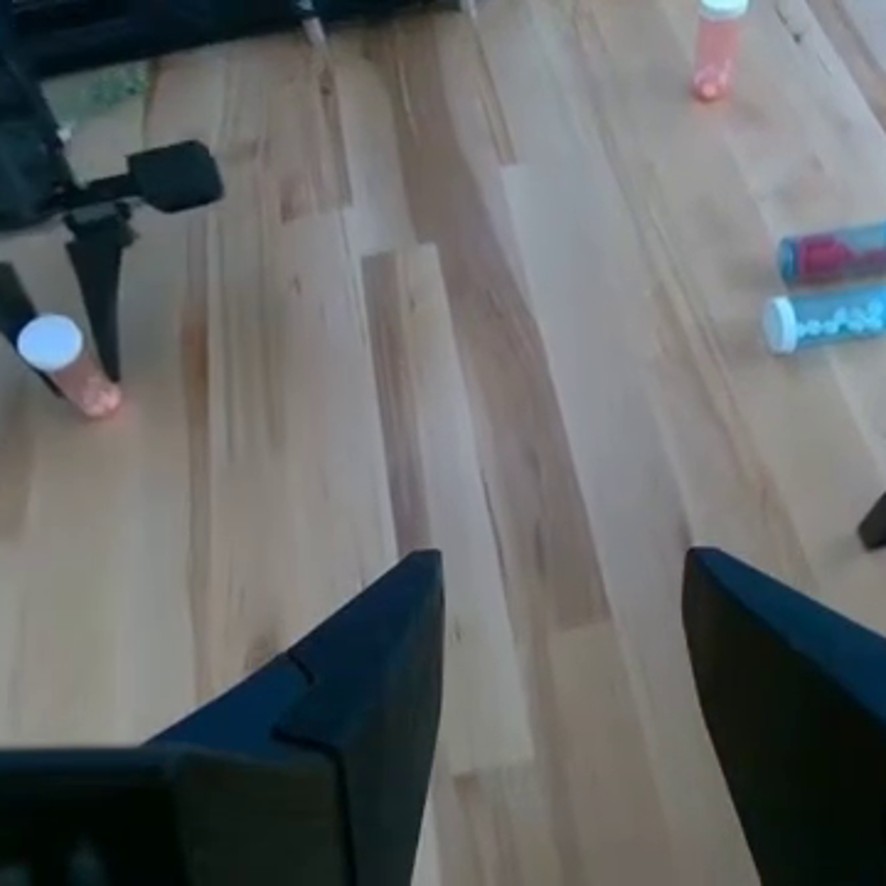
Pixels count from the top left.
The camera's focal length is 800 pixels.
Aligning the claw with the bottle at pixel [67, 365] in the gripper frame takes 21 cm to the left and 4 cm down.
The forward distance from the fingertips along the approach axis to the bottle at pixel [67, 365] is 26 cm.
